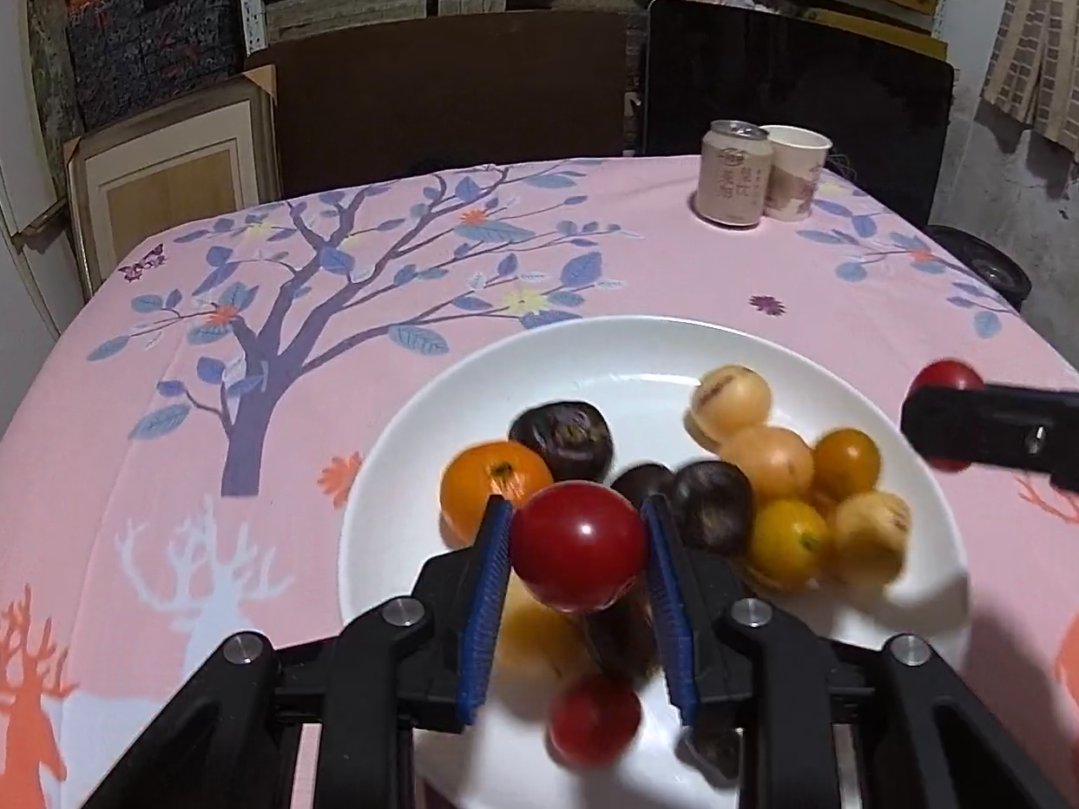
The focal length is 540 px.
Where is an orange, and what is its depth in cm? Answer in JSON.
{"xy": [507, 469], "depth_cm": 19.5}
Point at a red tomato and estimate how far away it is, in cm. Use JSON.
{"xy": [580, 547], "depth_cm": 10.7}
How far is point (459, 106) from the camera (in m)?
1.092
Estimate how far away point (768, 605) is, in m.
0.080
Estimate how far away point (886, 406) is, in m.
0.294
